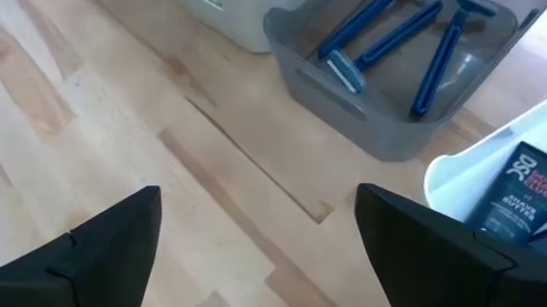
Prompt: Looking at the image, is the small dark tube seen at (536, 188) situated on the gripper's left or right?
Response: My answer: right.

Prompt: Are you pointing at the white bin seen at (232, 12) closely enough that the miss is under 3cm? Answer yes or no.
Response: no

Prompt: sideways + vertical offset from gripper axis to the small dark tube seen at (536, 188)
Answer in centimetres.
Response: It's 18.6cm to the right and 5.4cm down.

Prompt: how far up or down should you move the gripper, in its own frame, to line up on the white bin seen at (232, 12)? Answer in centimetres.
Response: You'd move 5.1cm up.

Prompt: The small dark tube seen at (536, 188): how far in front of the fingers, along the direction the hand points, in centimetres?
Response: Approx. 11.3cm.

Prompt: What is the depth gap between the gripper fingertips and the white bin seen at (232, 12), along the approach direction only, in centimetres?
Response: Approx. 21.4cm.

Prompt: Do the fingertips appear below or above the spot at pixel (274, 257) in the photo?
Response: The fingertips appear above the spot at pixel (274, 257) in the photo.

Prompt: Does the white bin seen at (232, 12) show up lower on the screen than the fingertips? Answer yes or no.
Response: No.

